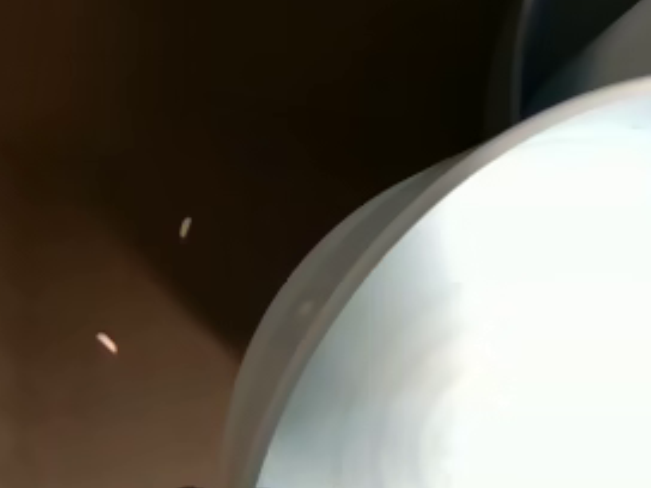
Prompt: I'd like the distance from the camera to point x=542, y=27.
Response: The picture puts point x=542, y=27 at a depth of 0.201 metres.

Prompt: What's the spatial distance between point x=187, y=87 and point x=274, y=235?
Response: The distance separating point x=187, y=87 and point x=274, y=235 is roughly 0.048 metres.

Prompt: What is the distance between point x=357, y=166 and point x=542, y=27, measured point to point?
Response: A straight line from point x=357, y=166 to point x=542, y=27 would be 0.061 metres long.

Prompt: Which is at a greater distance from the camera, point x=357, y=166 or point x=116, y=486?
Response: Between point x=357, y=166 and point x=116, y=486, the object deeper in the scene is point x=357, y=166.

Prompt: Measure the straight-line distance from point x=120, y=309 to point x=116, y=486.
Response: The 3D distance between point x=120, y=309 and point x=116, y=486 comes to 0.047 metres.

Prompt: For this image, determine the depth of point x=187, y=87.
Response: In this image, the depth of point x=187, y=87 is roughly 0.217 metres.

